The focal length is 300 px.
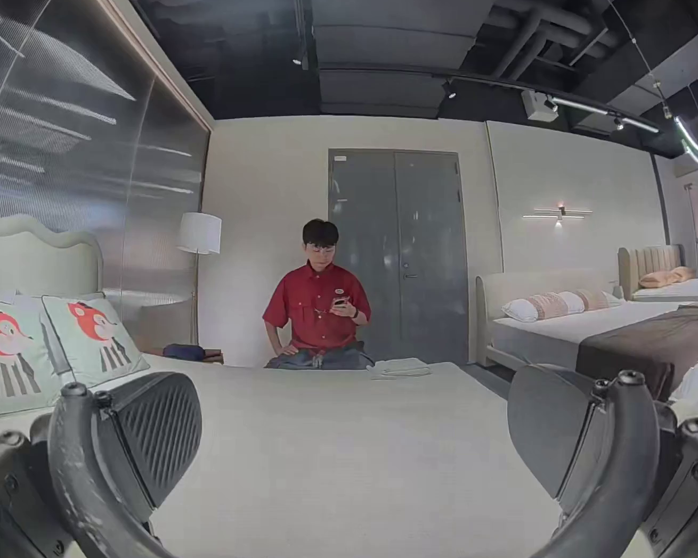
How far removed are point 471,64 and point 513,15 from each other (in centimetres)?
94.4

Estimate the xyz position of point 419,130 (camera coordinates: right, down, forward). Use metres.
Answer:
(0.802, -1.655, 3.054)

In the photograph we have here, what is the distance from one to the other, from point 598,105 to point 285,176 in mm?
3618

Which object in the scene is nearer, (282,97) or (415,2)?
(415,2)

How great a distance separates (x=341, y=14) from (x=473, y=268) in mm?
2672

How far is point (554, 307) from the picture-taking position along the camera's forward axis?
7.980ft

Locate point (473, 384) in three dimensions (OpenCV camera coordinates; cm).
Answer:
(48.4, 42.9, 109.4)

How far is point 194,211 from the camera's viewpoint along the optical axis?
2.824 m

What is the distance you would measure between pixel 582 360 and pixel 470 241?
1851 millimetres

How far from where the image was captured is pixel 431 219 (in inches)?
119.64

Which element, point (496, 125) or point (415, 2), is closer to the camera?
point (415, 2)

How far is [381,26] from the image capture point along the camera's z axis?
1701 mm

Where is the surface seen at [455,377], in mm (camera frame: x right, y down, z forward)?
(442, 428, 1200)

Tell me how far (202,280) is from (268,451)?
261.2 cm

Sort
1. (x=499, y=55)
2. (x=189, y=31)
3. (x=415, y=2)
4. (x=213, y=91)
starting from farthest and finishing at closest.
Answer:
(x=213, y=91) > (x=499, y=55) > (x=189, y=31) > (x=415, y=2)

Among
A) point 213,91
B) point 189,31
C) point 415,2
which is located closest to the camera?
point 415,2

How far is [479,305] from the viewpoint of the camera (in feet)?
9.693

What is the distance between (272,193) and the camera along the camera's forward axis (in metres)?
2.993

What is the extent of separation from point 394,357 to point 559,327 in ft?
5.248

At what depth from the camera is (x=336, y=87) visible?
255.3 centimetres

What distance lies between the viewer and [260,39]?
2.613 metres

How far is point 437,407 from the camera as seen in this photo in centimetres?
92.8

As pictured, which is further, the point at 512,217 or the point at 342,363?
the point at 512,217
